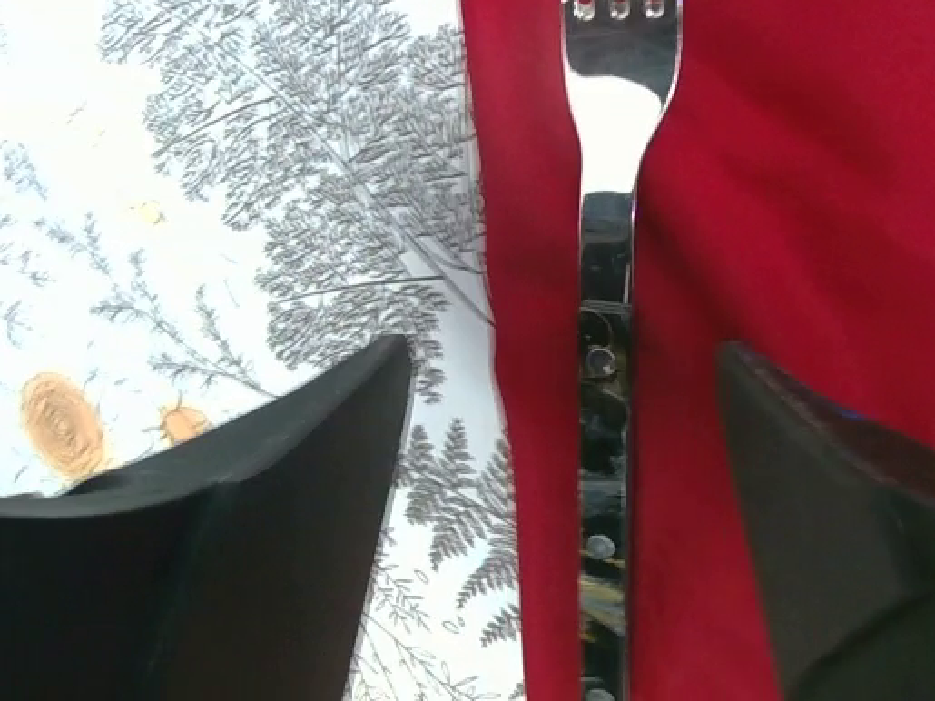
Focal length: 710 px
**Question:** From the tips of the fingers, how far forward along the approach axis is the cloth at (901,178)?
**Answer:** ~17 millimetres

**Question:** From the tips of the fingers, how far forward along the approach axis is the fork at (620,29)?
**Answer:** ~45 millimetres

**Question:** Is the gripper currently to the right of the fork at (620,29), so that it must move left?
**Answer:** nope

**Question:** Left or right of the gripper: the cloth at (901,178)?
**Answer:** right

